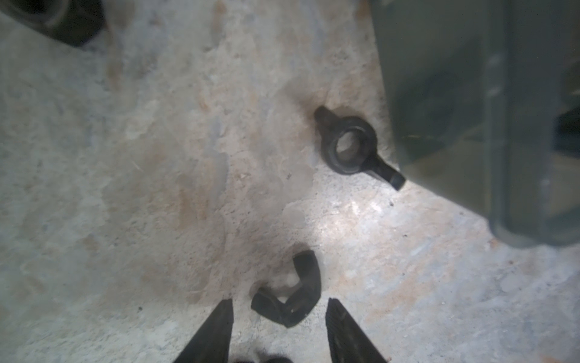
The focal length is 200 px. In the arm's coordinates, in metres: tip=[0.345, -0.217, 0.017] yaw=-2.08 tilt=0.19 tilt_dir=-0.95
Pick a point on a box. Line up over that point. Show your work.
Box: pixel (455, 94)
Spot straight below the gripper: (278, 304)
Error right in the image ≈ 0.041 m
Error up in the image ≈ 0.082 m
Image right, in the arm's axes = (cos(yaw), sin(yaw)) = (cos(-2.08), sin(-2.08)) = (-0.487, -0.873)
Image up, in the arm's axes = (-sin(yaw), cos(yaw)) = (0.873, -0.487)
Move = error right × image right + error up × image up = 0.041 × (-0.487, -0.873) + 0.082 × (0.873, -0.487) = (0.052, -0.076) m
New position = tip + move = (0.345, -0.217) + (0.052, -0.076) = (0.397, -0.293) m
Length of the move = √(0.052² + (-0.076)²) = 0.092 m
Already lined up (within 0.02 m)? 0.092 ≥ 0.02, so no
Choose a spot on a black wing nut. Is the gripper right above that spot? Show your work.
Black wing nut: pixel (304, 295)
Spot straight below the gripper: (278, 304)
Error right in the image ≈ 0.012 m
Error up in the image ≈ 0.005 m
Image right, in the arm's axes = (cos(yaw), sin(yaw)) = (cos(-2.08), sin(-2.08)) = (-0.487, -0.873)
Image up, in the arm's axes = (-sin(yaw), cos(yaw)) = (0.873, -0.487)
Move = error right × image right + error up × image up = 0.012 × (-0.487, -0.873) + 0.005 × (0.873, -0.487) = (-0.001, -0.013) m
New position = tip + move = (0.345, -0.217) + (-0.001, -0.013) = (0.344, -0.230) m
Length of the move = √((-0.001)² + (-0.013)²) = 0.013 m
Lined up (within 0.02 m)? 0.013 < 0.02, so yes
